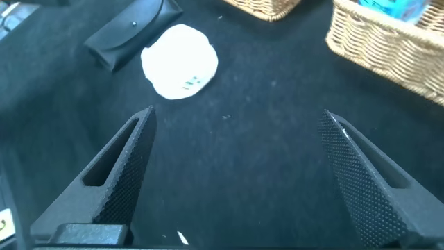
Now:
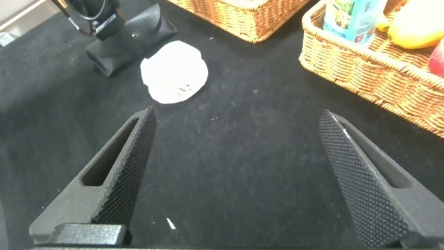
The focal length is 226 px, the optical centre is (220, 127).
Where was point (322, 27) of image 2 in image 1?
[358, 1]
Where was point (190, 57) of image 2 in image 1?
[196, 44]
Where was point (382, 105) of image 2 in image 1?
[436, 99]
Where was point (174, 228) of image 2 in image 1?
[187, 243]
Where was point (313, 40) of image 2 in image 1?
[347, 18]
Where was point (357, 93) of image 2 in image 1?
[402, 84]
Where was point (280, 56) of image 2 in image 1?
[303, 38]
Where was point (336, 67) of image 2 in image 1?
[376, 52]
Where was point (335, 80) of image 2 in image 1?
[373, 68]
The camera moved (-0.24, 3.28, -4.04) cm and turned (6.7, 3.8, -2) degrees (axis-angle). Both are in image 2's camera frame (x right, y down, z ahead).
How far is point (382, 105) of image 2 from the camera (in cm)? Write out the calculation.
Same point in image 1: (436, 99)
Lens distortion: small
Without the rotation = (436, 99) rotated by (-6.7, -3.8, 2) degrees = (408, 133)
Shift in y = 133 − 105 = 28 px
Pixels from centre = 133 − 127 = 6 px
Depth = (focal length × move down − pixels from centre × move ahead) ÷ shift = (226 × 3.28 − 6 × (-4.04)) ÷ 28 = (741.28 − (-24.24)) ÷ 28 = 765.52 ÷ 28 = 27.3 cm
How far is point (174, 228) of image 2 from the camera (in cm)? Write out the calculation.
Same point in image 1: (187, 243)
Lens distortion: small
Without the rotation = (187, 243) rotated by (-6.7, -3.8, 2) degrees = (164, 279)
Shift in y = 279 − 228 = 51 px
Pixels from centre = 279 − 127 = 152 px
Depth = (focal length × move down − pixels from centre × move ahead) ÷ shift = (226 × 3.28 − 152 × (-4.04)) ÷ 51 = (741.28 − (-614.08)) ÷ 51 = 1355.36 ÷ 51 = 26.6 cm
